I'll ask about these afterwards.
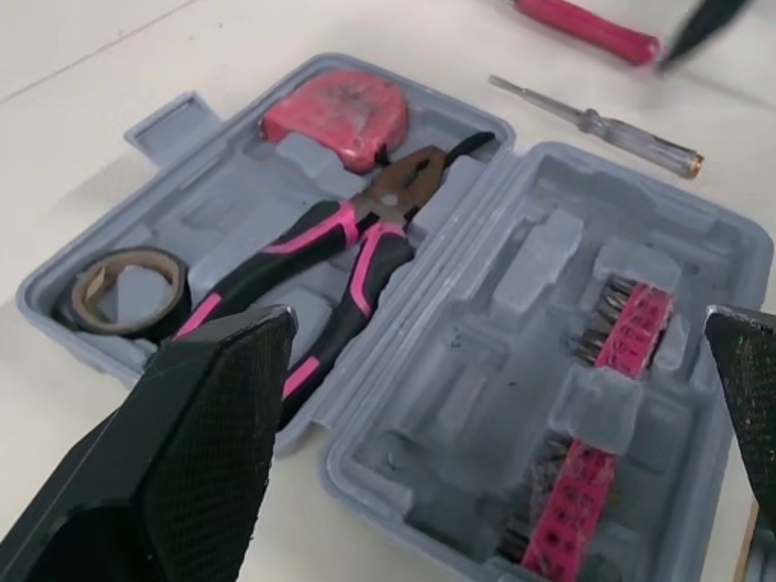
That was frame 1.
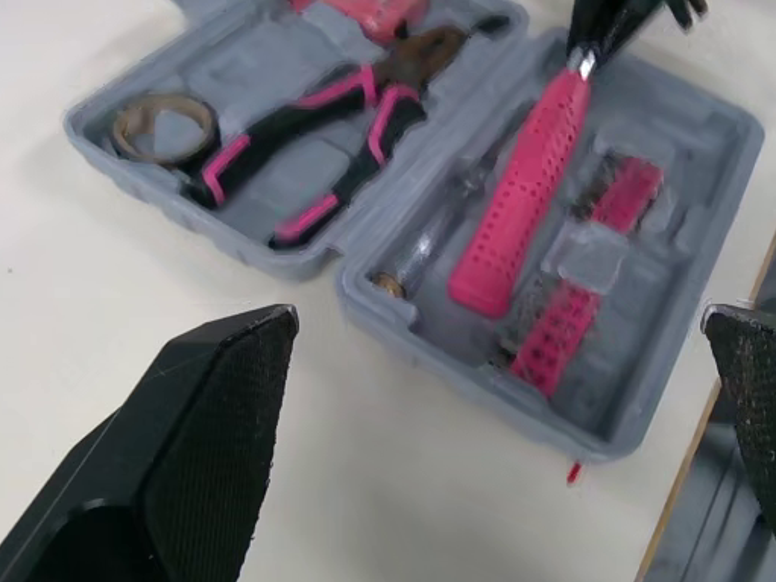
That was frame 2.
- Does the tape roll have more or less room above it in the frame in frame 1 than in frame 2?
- more
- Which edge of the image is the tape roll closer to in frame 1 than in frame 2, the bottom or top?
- bottom
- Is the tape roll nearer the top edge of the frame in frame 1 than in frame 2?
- no
